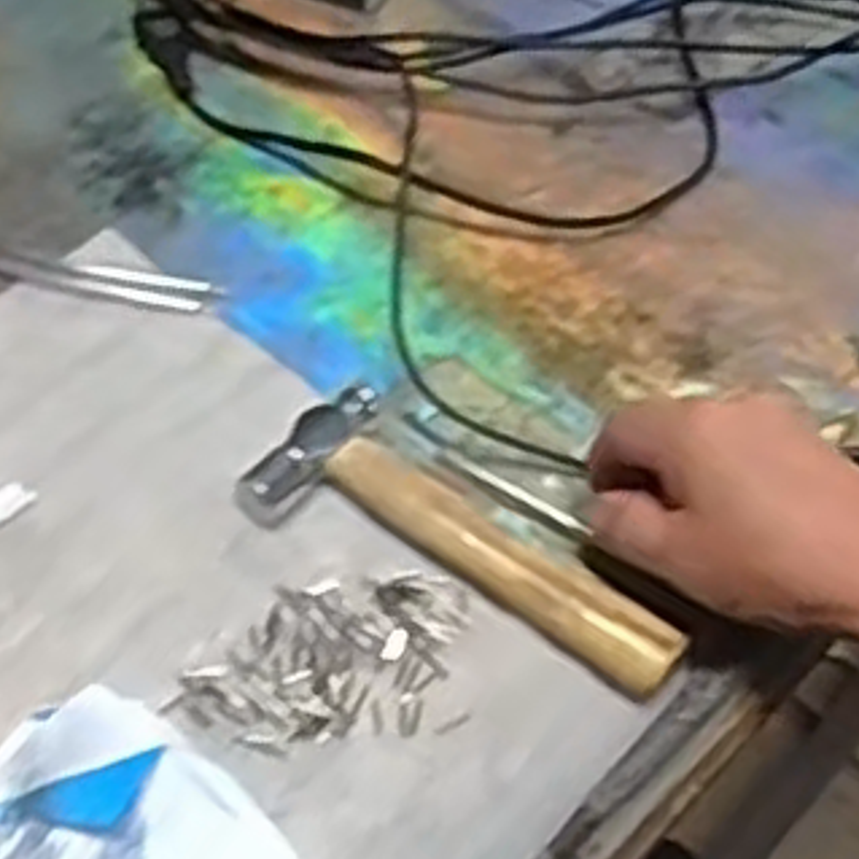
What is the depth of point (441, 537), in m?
0.52
